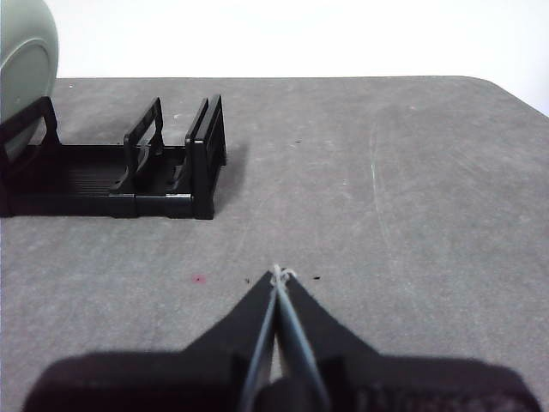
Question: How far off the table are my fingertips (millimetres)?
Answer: approximately 113 millimetres

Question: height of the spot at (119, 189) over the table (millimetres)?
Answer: approximately 25 millimetres

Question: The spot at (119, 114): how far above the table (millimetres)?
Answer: approximately 0 millimetres

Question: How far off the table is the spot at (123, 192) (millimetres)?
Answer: approximately 22 millimetres

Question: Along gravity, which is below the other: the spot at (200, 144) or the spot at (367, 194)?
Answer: the spot at (367, 194)

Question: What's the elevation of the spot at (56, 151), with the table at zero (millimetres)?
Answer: approximately 17 millimetres

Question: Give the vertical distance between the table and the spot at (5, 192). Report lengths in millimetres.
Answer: approximately 24 millimetres

